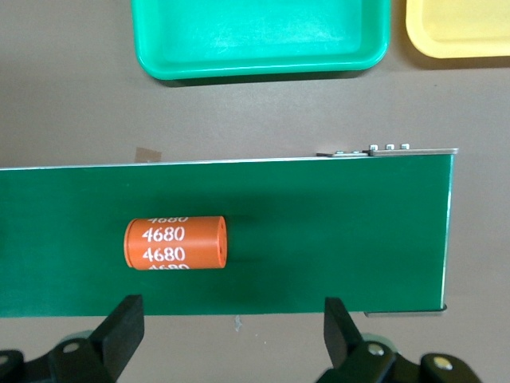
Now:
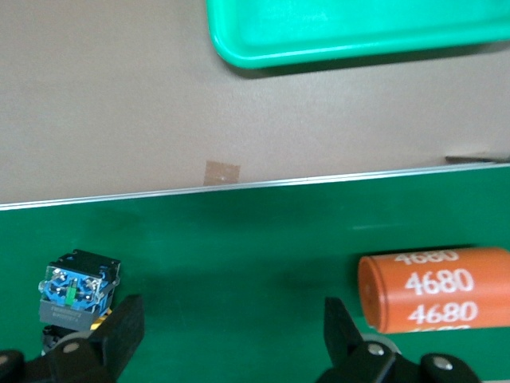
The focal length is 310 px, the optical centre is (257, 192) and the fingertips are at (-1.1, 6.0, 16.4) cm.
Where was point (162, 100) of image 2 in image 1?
[104, 99]
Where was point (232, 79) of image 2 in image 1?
[156, 86]
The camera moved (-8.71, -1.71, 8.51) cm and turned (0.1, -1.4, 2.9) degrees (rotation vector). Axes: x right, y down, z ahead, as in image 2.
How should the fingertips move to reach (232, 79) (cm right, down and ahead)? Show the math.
In image 1: (156, 86)
Lens distortion: small
Without the rotation = (156, 86) rotated by (-0.1, 1.4, -2.9) degrees = (159, 92)
Parallax in x = 159 − 232 = -73 px
Pixels from centre = 159 − 257 = -98 px
Depth = (focal length × move right − pixels from centre × move ahead) / parallax = (310 × (-8.71) − (-98) × 8.51) / (-73) = (-2700.1 − (-833.98)) / (-73) = -1866.12 / (-73) = 25.6 cm
Right of the camera = (x − centre x) × depth / focal length = (232 − 257) × 25.6 / 310 = -2.1 cm
Down from the camera = (y − centre y) × depth / focal length = (79 − 192) × 25.6 / 310 = -9.3 cm
Offset = (right, down, depth) − fingertips = (-2.1, -9.3, 25.6) − (-1.1, 6.0, 16.4) = (-1.0, -15.3, 9.2) cm
Between the fingers? no
